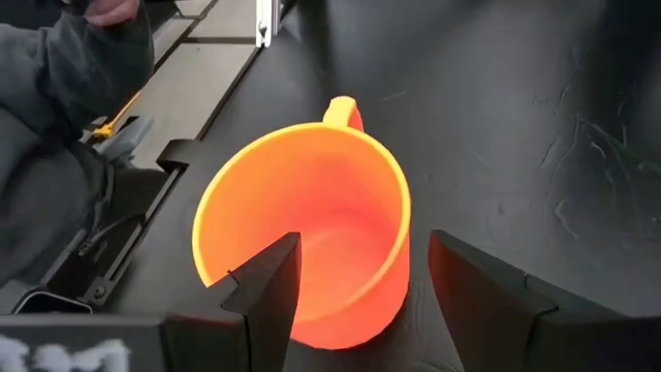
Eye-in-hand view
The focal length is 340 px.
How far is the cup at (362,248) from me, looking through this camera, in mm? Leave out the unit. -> 202
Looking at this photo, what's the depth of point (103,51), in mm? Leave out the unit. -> 495
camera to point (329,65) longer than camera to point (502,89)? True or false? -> true
